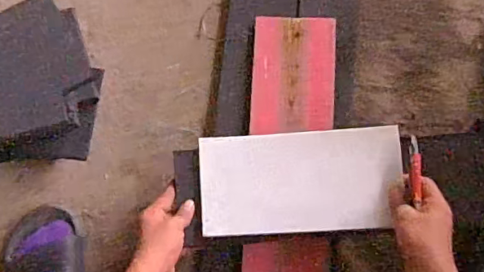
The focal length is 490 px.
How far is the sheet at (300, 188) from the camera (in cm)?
67.3
